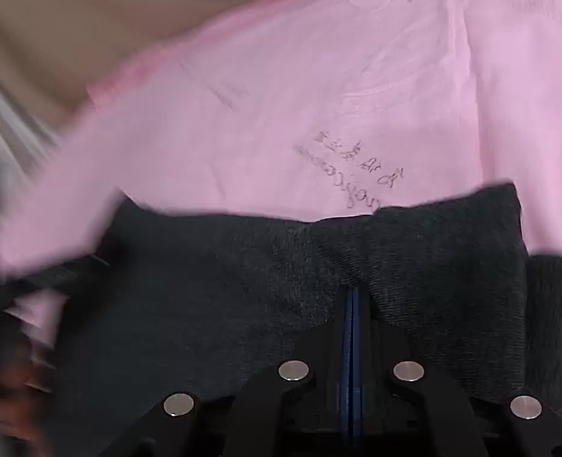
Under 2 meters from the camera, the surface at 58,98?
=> yes
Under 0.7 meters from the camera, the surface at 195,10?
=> yes
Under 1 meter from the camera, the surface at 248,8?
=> yes
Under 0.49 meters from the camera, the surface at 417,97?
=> yes
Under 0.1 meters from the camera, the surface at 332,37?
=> no
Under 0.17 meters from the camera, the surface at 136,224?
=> no
